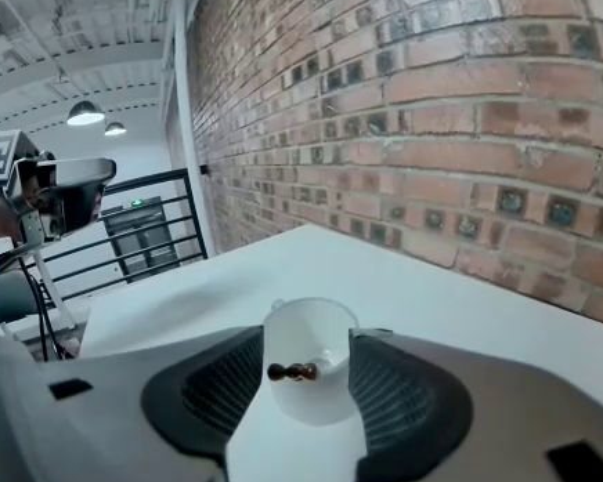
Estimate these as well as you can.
[INFO] farther item, the spot at x=212, y=105 vs the spot at x=201, y=109: spot at x=201, y=109
[INFO] closest between the spot at x=234, y=58 and the spot at x=369, y=234: spot at x=369, y=234
[INFO] d(the spot at x=212, y=105, the spot at x=369, y=234) (mm): 1356
